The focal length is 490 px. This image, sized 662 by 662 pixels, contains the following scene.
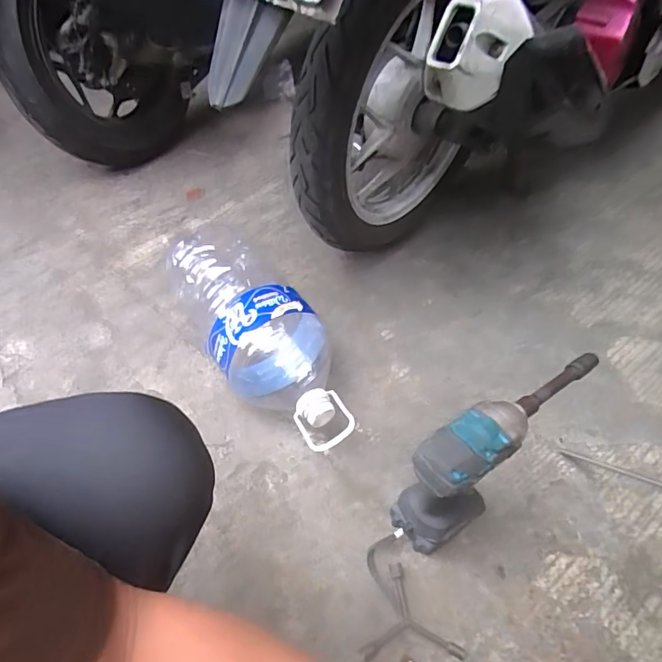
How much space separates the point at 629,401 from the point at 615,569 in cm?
29.6

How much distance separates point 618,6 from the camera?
2.929ft

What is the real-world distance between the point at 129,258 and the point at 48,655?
94.1 cm

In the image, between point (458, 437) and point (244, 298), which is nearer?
point (458, 437)

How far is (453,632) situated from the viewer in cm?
57.7

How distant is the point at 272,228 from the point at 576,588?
0.877 m

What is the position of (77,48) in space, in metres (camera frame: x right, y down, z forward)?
(-0.548, -0.595, 1.040)

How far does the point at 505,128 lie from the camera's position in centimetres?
73.5

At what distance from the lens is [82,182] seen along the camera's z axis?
4.035 ft

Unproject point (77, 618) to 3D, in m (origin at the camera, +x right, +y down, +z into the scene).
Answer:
(-0.124, 0.141, 0.210)

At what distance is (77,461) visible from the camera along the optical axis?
0.281 metres

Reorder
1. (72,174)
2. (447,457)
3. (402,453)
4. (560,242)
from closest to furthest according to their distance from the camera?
(447,457) < (402,453) < (560,242) < (72,174)

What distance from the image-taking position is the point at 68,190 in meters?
1.207

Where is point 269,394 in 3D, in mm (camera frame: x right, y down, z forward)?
(-108, 110, 801)

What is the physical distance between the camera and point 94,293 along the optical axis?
95.0 cm

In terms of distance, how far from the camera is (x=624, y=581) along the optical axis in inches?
25.43

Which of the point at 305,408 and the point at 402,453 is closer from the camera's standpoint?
the point at 305,408

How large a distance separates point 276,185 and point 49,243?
0.557 m

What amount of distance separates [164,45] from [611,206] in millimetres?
1109

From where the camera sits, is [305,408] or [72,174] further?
[72,174]

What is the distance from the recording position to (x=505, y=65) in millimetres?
621

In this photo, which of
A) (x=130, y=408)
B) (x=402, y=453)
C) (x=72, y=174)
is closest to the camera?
(x=130, y=408)

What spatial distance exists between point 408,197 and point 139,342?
60.6cm
